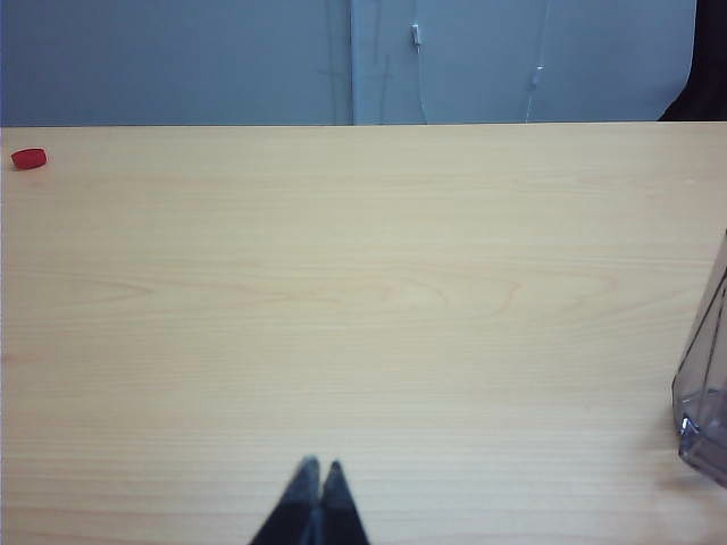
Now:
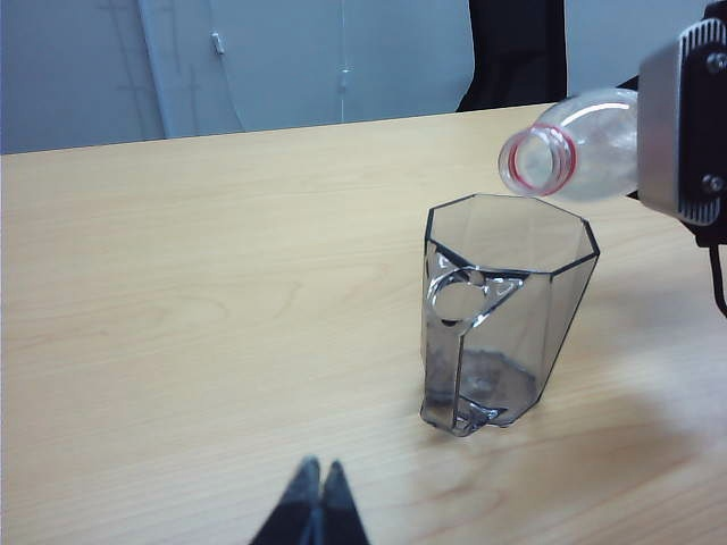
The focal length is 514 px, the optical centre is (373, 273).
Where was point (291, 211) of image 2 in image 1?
[504, 209]
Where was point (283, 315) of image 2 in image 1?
[502, 313]
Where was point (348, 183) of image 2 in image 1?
[564, 186]
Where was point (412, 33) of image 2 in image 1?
[621, 32]
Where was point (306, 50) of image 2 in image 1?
[501, 45]
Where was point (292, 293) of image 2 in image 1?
[510, 293]
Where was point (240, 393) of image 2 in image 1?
[464, 384]
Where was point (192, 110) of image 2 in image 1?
[381, 99]
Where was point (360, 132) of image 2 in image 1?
[575, 133]
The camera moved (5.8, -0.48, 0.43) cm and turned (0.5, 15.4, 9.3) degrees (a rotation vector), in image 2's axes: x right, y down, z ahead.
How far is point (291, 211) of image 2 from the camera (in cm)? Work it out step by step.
Same point in image 1: (504, 209)
Lens distortion: small
Corrected for the turn = (504, 209) rotated by (-0.5, -15.4, -9.3) degrees = (352, 207)
Parallax in x = 352 - 291 = 61 px
Pixels from centre = 352 - 373 = -21 px
Depth = (focal length × move right - pixels from centre × move ahead) / parallax = (514 × 5.8 - (-21) × 0.43) / 61 = (2981.2 - (-9.03)) / 61 = 2990.23 / 61 = 49.0 cm
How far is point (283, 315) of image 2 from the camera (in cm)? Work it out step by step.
Same point in image 1: (502, 313)
Lens distortion: small
Corrected for the turn = (502, 313) rotated by (-0.5, -15.4, -9.3) degrees = (367, 307)
Parallax in x = 367 - 283 = 84 px
Pixels from centre = 367 - 373 = -6 px
Depth = (focal length × move right - pixels from centre × move ahead) / parallax = (514 × 5.8 - (-6) × 0.43) / 84 = (2981.2 - (-2.58)) / 84 = 2983.78 / 84 = 35.5 cm
